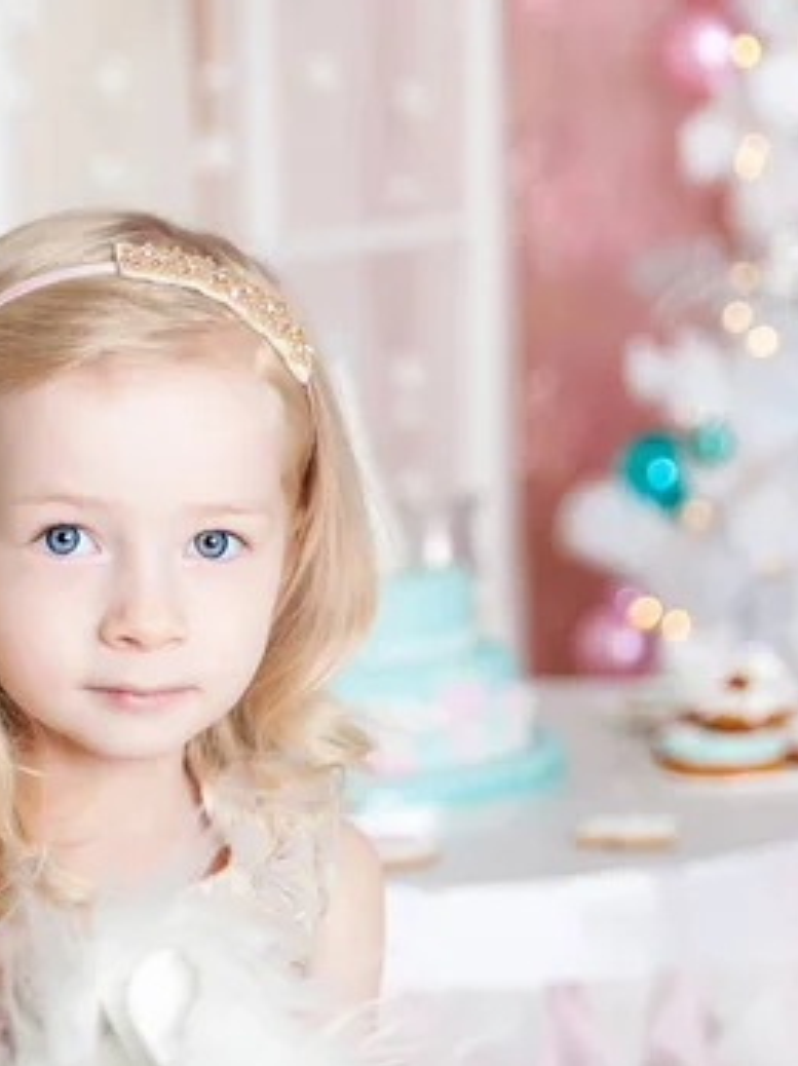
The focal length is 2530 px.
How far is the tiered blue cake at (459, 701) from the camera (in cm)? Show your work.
Edge pixels: (445, 566), (447, 806)
True span: about 22.3 cm
Span in the image = sqrt((447 - 445)^2 + (806 - 566)^2) = 240 px
Depth = focal length * true span / span in the image = 2530 * 22.3 / 240 = 235.1 cm
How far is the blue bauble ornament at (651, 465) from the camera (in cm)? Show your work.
Edge pixels: (657, 429), (657, 507)
True span: about 11.1 cm
Span in the image = 507 - 429 = 78 px
Depth = focal length * true span / span in the image = 2530 * 11.1 / 78 = 360.0 cm
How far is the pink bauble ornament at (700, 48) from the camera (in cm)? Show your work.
Edge pixels: (696, 0), (696, 97)
True span: about 13.7 cm
Span in the image = 97 - 0 = 97 px
Depth = focal length * true span / span in the image = 2530 * 13.7 / 97 = 357.3 cm
